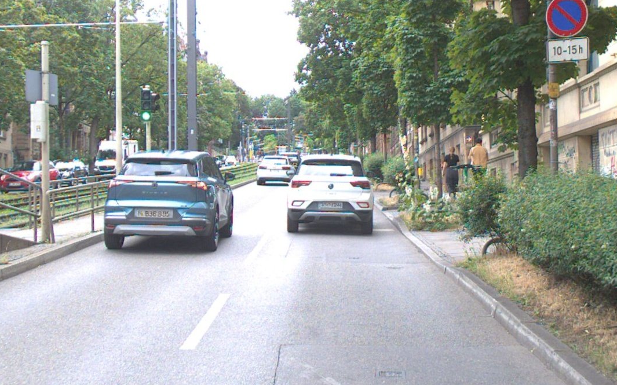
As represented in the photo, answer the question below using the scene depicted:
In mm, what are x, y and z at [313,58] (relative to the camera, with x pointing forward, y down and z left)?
(45128, -6174, -263)

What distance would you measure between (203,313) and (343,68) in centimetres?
3516

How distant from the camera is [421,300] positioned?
10.1 m

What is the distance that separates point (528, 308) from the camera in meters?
8.57

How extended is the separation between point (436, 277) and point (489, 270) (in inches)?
53.0

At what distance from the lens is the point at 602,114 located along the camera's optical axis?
697 inches

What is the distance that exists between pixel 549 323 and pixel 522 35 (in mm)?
3881

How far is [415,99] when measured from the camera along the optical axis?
66.4ft

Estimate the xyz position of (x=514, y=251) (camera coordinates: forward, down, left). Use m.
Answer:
(11.96, 0.72, -2.65)

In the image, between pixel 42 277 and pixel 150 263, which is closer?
pixel 42 277

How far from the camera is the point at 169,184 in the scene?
13.9 metres

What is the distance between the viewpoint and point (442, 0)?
20340mm

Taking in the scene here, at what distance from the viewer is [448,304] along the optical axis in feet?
32.2

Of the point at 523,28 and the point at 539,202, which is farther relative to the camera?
the point at 523,28

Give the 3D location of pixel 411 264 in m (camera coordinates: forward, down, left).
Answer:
(13.76, 1.00, -1.52)

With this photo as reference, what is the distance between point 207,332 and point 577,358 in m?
3.33

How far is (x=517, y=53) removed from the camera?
1053 cm

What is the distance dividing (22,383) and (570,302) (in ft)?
15.4

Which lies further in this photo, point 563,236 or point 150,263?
point 150,263

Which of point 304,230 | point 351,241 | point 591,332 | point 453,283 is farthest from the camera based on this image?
point 304,230

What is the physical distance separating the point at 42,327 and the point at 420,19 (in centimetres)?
1378

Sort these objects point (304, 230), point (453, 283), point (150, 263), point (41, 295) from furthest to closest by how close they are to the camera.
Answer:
point (304, 230), point (150, 263), point (453, 283), point (41, 295)

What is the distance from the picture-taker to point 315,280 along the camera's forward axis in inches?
461
